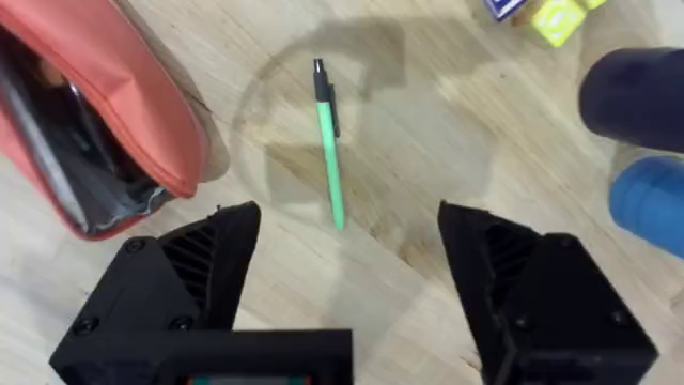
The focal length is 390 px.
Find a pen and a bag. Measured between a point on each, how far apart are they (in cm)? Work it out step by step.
Pen: at (329, 159), depth ≈ 32.7 cm
Bag: at (108, 119), depth ≈ 24.0 cm
Difference across the image ≈ 13.3 cm
Depth difference = 32.7 − 24.0 = 8.7 cm
Distance = √(difference across the image² + depth difference²) = √(13.3² + 8.7²) = 15.9 cm
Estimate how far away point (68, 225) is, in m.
0.25
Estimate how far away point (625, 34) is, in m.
0.32
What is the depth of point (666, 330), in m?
0.41
